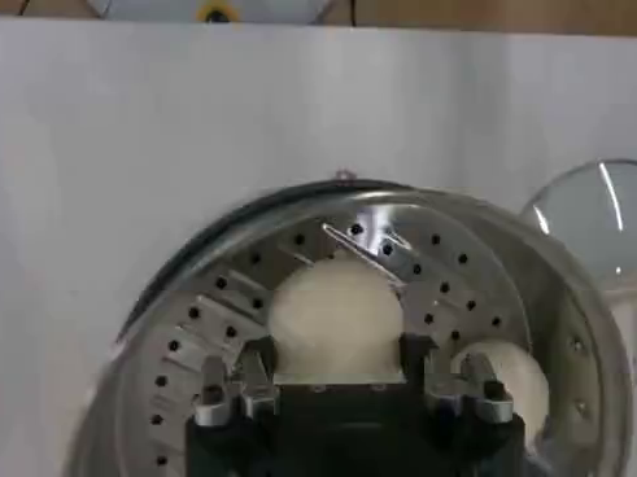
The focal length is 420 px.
measured depth of pixel (173,48): 35.7 centimeters.
pixel (552,390) depth estimate: 28.2 centimeters.
pixel (563,183) range from camera: 46.0 centimeters.
camera-to-pixel (109,410) distance: 22.6 centimeters.
depth at pixel (193,113): 36.8 centimeters.
nearer the camera, pixel (270,49) or pixel (584,160): Pixel (270,49).
range pixel (563,183) to pixel (270,49): 33.9 centimeters.
